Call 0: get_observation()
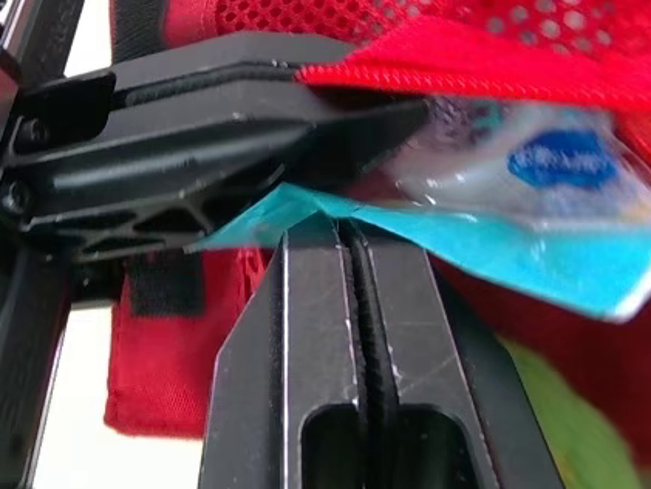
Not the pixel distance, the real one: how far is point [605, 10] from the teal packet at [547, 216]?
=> 4.1 centimetres
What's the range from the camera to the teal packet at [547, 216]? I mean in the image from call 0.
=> 9.2 centimetres
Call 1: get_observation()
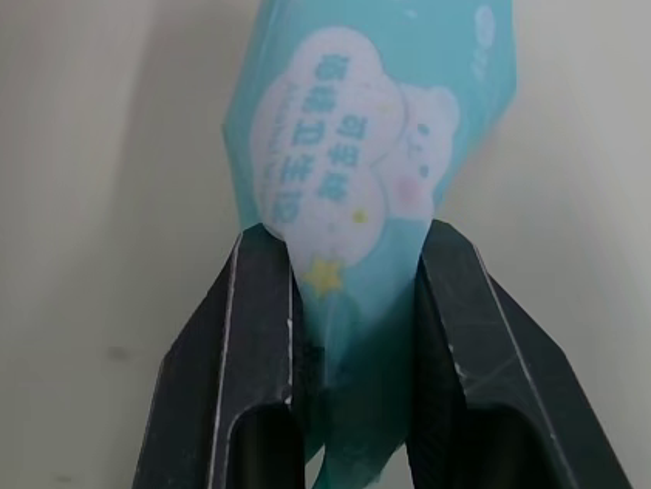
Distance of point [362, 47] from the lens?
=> 7.9 centimetres
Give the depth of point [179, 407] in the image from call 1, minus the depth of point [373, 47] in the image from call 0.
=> -3.3 centimetres
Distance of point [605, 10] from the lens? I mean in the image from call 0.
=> 10.4 centimetres
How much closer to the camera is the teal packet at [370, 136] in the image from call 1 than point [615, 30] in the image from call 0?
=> 2.8 centimetres
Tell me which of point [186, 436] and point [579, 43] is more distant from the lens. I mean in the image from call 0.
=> point [186, 436]
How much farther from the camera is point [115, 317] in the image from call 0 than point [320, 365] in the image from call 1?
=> 7.4 centimetres
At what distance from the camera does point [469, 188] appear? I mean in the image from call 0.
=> 9.7 centimetres
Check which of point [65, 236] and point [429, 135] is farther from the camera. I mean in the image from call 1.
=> point [65, 236]
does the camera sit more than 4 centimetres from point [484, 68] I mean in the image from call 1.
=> yes
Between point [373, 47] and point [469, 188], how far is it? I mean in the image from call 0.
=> 2.7 centimetres
